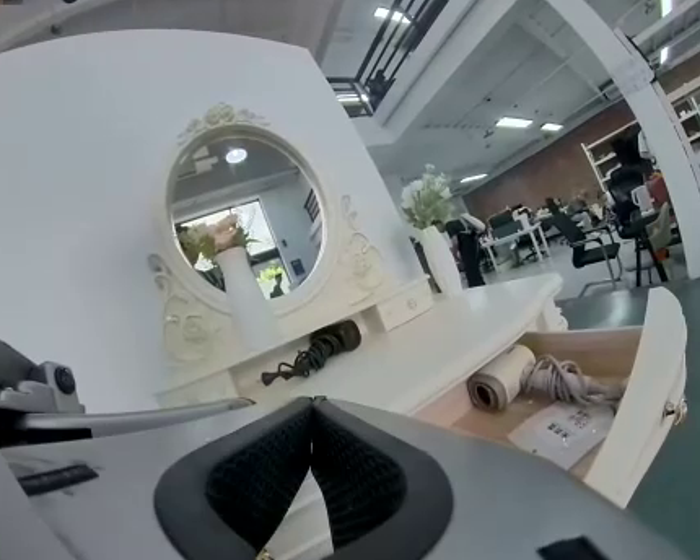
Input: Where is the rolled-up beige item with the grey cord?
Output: In the open drawer
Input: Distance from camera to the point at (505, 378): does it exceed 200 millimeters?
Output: Yes
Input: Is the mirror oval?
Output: Yes, the mirror is oval.
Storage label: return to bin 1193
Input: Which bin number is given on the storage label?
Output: The label gives bin 1193.
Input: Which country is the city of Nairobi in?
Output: Nairobi is in Kenya.
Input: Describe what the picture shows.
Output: A gripper is in front of a white vanity table with an ornate mirror, a coiled black cord on top and an open drawer, with an office area in the background.
